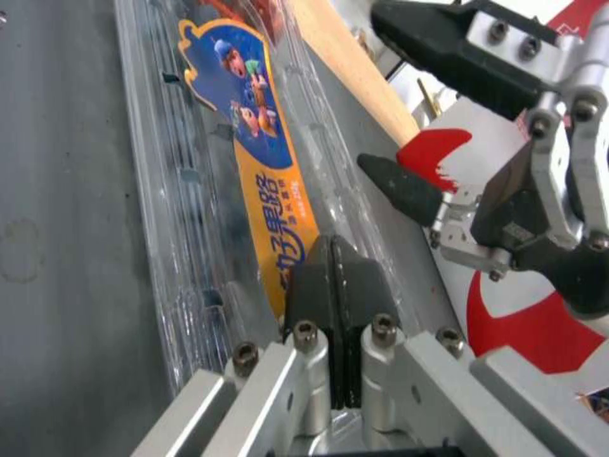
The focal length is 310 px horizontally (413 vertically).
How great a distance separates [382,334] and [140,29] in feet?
0.509

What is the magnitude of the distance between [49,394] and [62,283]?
0.024 m

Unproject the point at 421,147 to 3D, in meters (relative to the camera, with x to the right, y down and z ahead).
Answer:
(0.170, -0.090, 0.444)

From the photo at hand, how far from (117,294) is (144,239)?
0.029 meters

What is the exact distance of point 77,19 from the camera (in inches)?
5.21

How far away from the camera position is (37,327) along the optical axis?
0.273 feet

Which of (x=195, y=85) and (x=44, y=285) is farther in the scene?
(x=195, y=85)

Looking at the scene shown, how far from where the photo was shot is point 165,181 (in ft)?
0.438

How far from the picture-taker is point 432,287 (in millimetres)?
344

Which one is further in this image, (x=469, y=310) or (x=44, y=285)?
(x=469, y=310)

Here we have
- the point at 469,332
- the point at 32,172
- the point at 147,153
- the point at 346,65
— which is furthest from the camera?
the point at 346,65

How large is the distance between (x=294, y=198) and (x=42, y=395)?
0.355 feet

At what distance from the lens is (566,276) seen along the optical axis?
0.510ft

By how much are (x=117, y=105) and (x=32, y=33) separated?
32mm

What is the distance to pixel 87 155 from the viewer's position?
4.44 inches

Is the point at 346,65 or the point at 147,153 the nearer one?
the point at 147,153

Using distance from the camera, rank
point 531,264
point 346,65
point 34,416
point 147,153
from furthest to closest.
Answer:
point 346,65, point 531,264, point 147,153, point 34,416

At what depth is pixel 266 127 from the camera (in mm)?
161

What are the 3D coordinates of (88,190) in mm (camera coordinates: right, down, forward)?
(-76, -11, 108)

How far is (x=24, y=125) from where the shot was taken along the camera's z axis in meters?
0.101

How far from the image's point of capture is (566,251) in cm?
15.0

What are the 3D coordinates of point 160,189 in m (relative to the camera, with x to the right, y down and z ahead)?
(-0.062, -0.013, 0.132)

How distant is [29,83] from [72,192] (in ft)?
0.113
